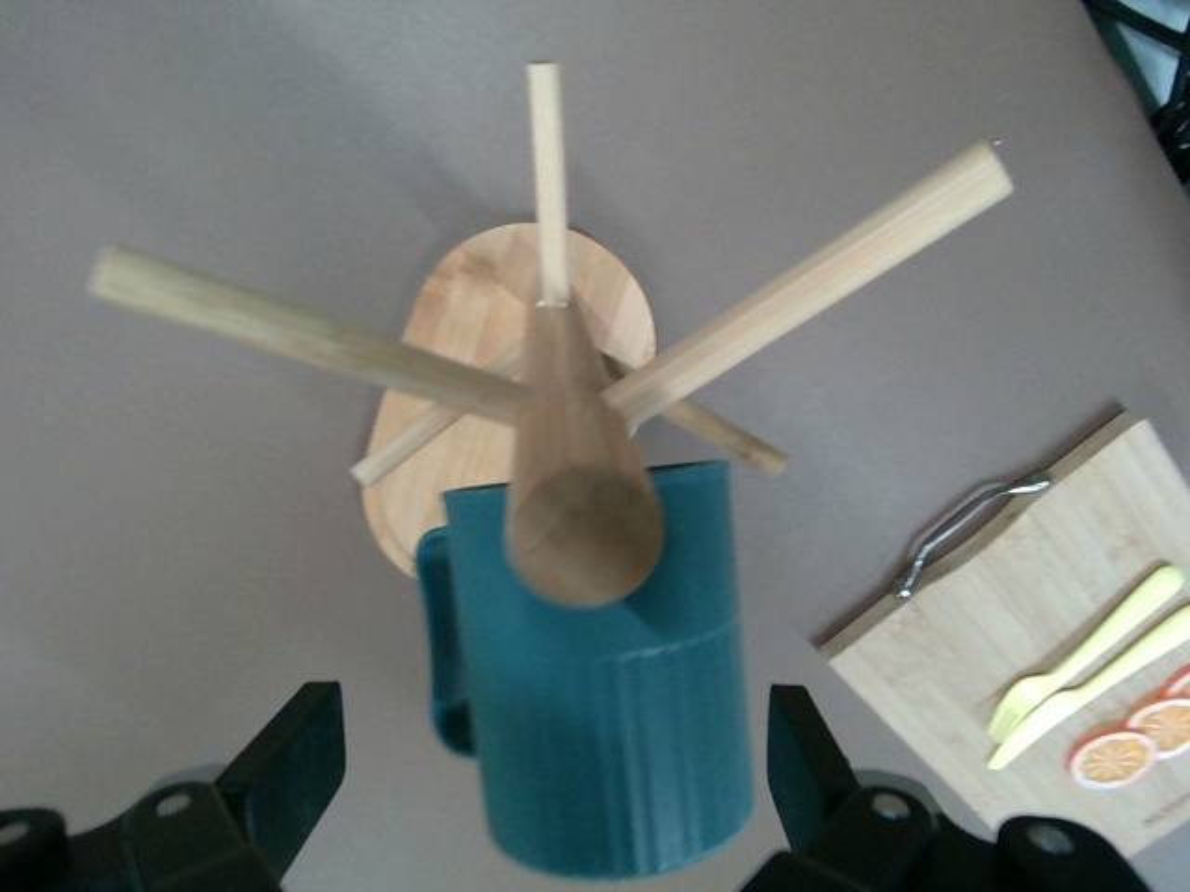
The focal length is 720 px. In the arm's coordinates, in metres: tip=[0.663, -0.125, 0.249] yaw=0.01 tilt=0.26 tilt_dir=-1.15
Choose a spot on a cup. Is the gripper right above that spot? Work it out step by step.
Cup: at (601, 716)
Spot straight below the gripper: (555, 726)
Error right in the picture ≈ 0.010 m
Error up in the picture ≈ 0.004 m
Picture right, in the arm's axes = (cos(yaw), sin(yaw)) = (cos(0.01), sin(0.01)) = (1.000, 0.010)
Picture up, in the arm's axes = (-sin(yaw), cos(yaw)) = (-0.010, 1.000)
Move = error right * picture right + error up * picture up = 0.010 * (1.000, 0.010) + 0.004 * (-0.010, 1.000) = (0.010, 0.004) m
New position = tip + move = (0.663, -0.125) + (0.010, 0.004) = (0.673, -0.121) m
Distance to move = sqrt(0.010^2 + 0.004^2) = 0.011 m
Lined up (within 0.02 m)? 0.011 < 0.02, so yes
